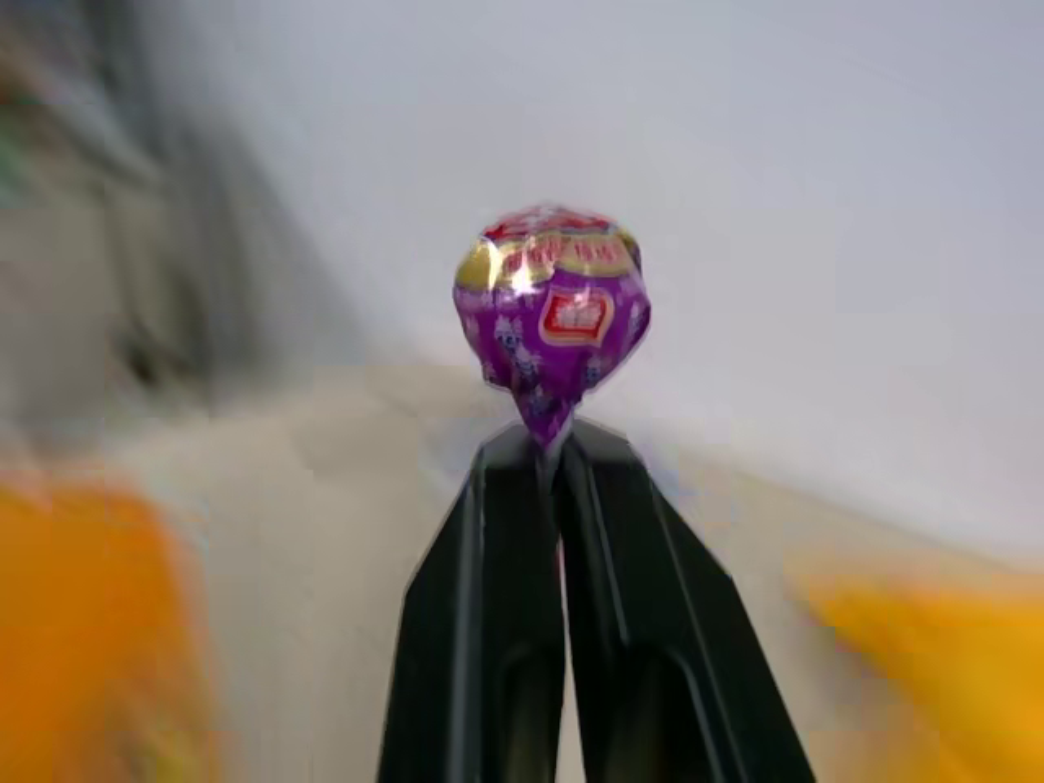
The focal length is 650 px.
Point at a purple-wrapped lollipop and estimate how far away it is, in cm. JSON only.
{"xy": [548, 292], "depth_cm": 8.4}
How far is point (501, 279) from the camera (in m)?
0.090
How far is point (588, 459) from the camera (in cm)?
8.2
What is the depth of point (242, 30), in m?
0.816
